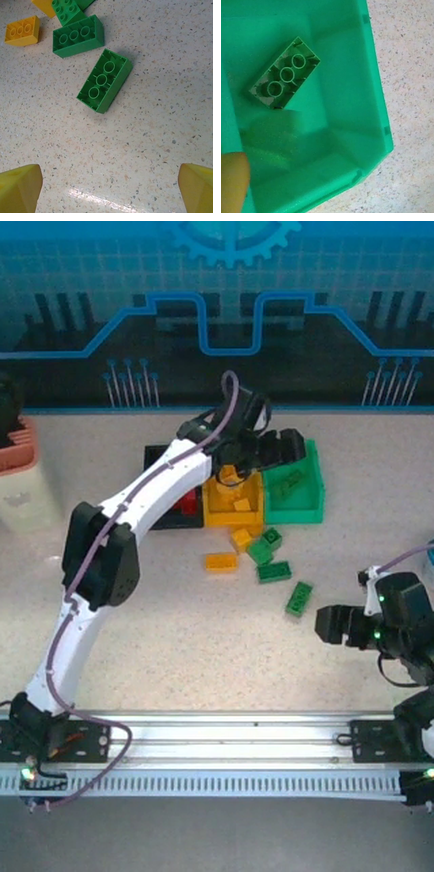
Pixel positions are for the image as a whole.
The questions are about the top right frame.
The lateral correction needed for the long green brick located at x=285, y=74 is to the left.
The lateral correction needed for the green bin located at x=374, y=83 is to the right.
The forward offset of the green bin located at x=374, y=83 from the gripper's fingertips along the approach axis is 10 cm.
